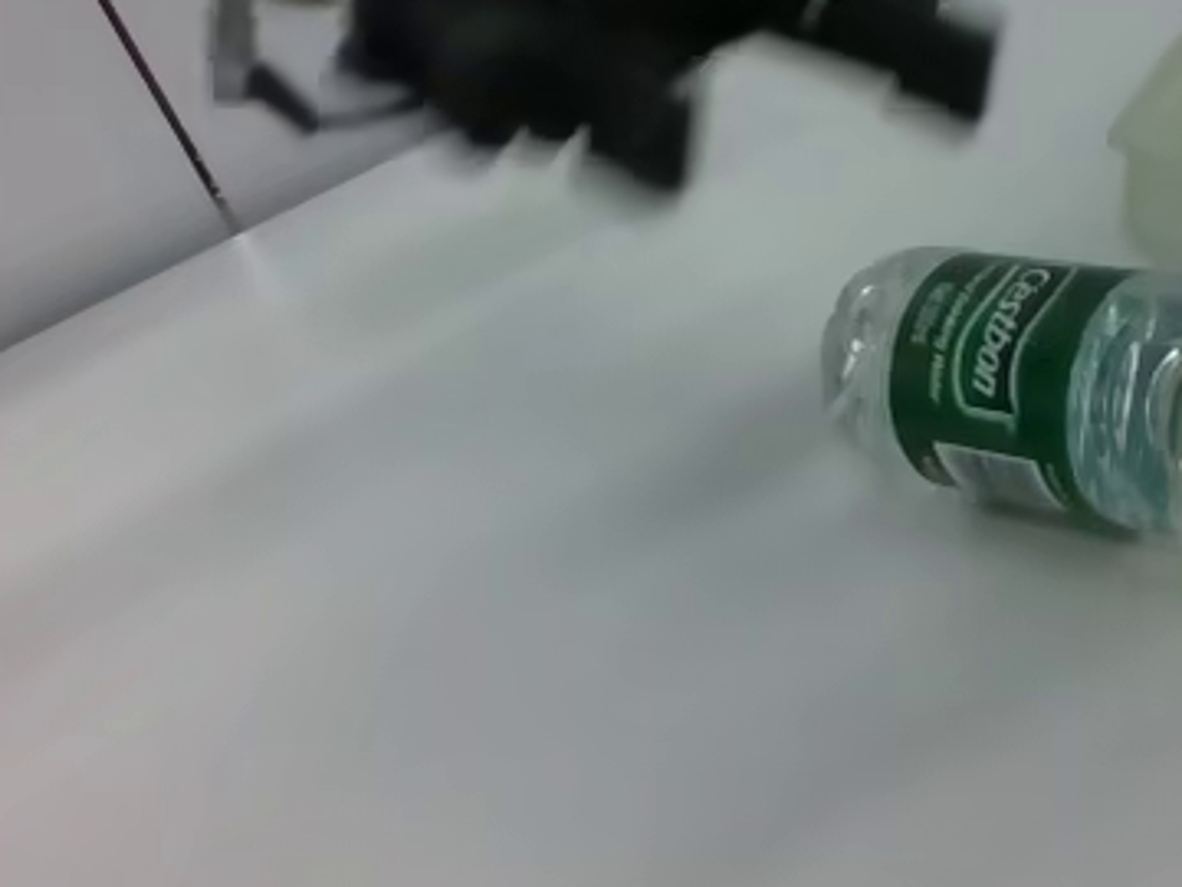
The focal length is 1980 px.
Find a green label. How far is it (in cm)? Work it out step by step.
Location: (993, 326)
Edge pixels: (994, 503), (1014, 260)
Size in pixels = sqrt((1014 - 994)^2 + (503 - 260)^2) = 244 px
True size ≈ 5.8 cm
Distance = focal length * true size / size in pixels = 1980 * 5.8 / 244 = 47.1 cm
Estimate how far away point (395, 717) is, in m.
0.514
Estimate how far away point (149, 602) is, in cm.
60.8
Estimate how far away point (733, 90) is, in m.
0.817
